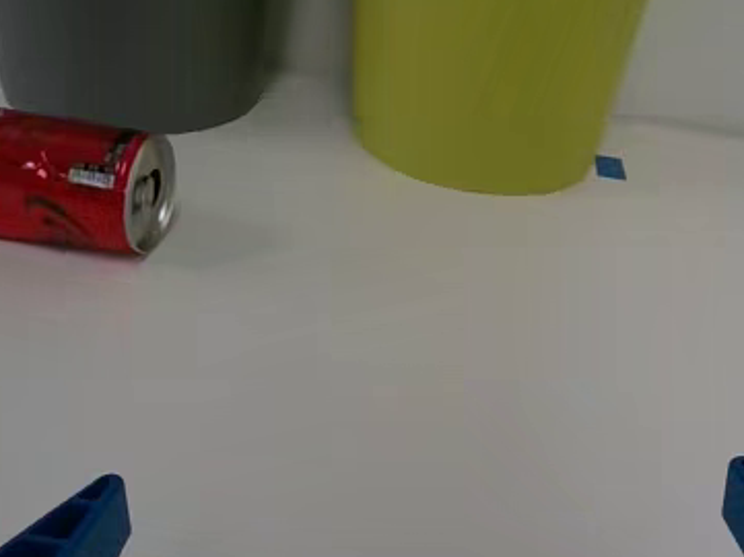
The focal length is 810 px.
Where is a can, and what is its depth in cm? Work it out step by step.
Position in the image: (3, 174)
Endpoints: (44, 241), (60, 121)
Apparent size = √((60 - 44)² + (241 - 121)²) = 121 px
Actual size ≈ 5.1 cm
Distance from the camera = focal length × actual size / apparent size = 810 × 5.1 / 121 = 34.1 cm
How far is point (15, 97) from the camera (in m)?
0.474
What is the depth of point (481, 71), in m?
0.426
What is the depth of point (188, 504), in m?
0.239
